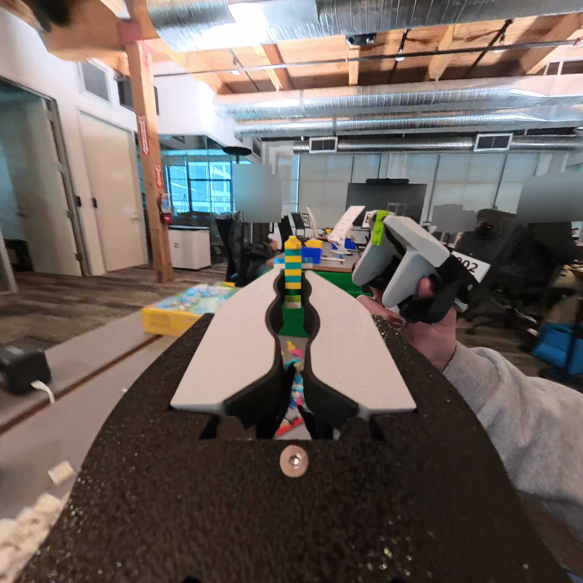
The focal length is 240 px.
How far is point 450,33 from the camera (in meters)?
3.049

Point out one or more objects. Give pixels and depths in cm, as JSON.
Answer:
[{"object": "grey tabletop", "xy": [104, 372], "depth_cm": 44.8}, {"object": "green plastic baseplate", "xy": [291, 322], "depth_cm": 60.1}]

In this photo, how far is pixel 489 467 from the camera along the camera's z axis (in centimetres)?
5.2

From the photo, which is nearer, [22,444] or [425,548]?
[425,548]

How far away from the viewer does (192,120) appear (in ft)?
14.005

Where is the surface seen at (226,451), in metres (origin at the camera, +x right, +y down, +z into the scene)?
(-0.014, 0.033, 0.051)

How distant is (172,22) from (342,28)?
4.967 ft

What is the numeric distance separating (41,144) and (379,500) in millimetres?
5190

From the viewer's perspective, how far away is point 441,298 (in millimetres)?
184

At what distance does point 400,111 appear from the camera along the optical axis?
4466 millimetres

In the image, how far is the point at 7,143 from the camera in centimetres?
342.7

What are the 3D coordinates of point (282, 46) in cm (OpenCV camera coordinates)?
(-13.4, -365.6, 365.1)

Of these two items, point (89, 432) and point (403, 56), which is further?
point (403, 56)

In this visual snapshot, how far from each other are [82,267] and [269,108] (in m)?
4.074

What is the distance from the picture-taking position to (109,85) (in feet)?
12.573

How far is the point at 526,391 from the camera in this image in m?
0.237

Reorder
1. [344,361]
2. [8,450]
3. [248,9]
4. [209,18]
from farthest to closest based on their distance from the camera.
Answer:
[209,18] > [248,9] > [8,450] > [344,361]

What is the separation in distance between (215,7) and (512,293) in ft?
11.416
